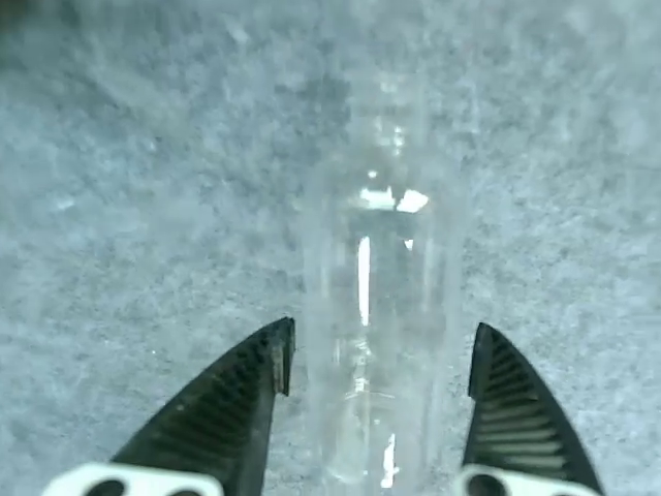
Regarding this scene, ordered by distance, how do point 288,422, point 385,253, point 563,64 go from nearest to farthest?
point 563,64 < point 385,253 < point 288,422

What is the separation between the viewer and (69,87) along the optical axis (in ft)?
0.417

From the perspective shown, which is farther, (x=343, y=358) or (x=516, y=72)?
(x=343, y=358)

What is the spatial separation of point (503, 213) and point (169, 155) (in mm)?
99

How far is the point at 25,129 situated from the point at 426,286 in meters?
0.126

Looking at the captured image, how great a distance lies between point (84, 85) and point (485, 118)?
109mm

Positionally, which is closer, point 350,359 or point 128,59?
point 128,59

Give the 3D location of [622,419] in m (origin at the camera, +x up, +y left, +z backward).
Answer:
(-0.062, -0.102, -0.170)

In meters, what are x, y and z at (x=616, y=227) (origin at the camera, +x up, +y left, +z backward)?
(0.006, -0.082, -0.139)

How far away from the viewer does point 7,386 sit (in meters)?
0.172

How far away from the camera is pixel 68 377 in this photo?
0.169 m

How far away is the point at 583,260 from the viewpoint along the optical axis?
0.473 ft

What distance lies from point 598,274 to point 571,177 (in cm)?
3.5

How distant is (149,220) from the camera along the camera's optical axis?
0.468 feet

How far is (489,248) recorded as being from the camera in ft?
0.469

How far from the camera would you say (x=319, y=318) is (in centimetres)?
15.2

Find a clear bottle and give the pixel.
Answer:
(382, 290)

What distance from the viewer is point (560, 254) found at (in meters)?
0.144
